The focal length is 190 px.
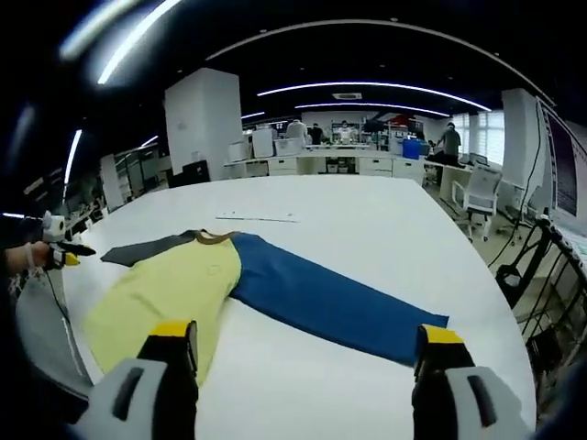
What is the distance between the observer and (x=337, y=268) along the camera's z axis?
33.3 cm

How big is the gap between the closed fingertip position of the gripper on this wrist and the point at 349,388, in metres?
0.111

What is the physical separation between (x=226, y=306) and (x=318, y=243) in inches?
9.11

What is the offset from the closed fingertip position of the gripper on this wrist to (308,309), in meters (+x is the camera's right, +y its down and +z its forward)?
(-0.004, 0.047, 0.124)

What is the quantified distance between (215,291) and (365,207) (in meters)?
0.486

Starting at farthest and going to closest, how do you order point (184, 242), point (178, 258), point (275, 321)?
point (184, 242) → point (178, 258) → point (275, 321)

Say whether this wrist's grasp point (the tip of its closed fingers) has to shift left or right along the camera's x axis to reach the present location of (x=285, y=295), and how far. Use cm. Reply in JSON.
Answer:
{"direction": "left", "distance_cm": 3.8}

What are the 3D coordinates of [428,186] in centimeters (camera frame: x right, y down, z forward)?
(275.3, -106.6, 353.0)

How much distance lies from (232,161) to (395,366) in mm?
2883

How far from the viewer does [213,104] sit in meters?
2.250

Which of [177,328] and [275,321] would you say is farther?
[275,321]

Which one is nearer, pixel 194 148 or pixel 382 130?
pixel 194 148

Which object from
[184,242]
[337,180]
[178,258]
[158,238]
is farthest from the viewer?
[337,180]

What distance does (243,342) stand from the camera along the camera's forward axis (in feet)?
0.688

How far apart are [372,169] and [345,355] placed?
7.324 ft

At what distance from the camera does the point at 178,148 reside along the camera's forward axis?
2.431 meters

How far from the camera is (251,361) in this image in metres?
0.185

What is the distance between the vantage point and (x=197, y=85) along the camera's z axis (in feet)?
6.308

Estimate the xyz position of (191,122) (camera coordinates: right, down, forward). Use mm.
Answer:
(-1708, -1712, 2206)

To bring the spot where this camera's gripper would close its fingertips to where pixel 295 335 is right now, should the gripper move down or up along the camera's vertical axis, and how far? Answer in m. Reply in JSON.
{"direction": "down", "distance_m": 0.071}

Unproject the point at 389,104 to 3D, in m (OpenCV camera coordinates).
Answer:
(2.736, -4.189, 4.701)

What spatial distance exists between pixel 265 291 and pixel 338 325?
0.125 meters

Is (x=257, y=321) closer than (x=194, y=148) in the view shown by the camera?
Yes

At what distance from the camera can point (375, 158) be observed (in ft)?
6.636

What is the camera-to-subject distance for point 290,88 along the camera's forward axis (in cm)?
384.4

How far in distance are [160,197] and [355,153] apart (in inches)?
91.19

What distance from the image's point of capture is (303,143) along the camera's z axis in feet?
8.576
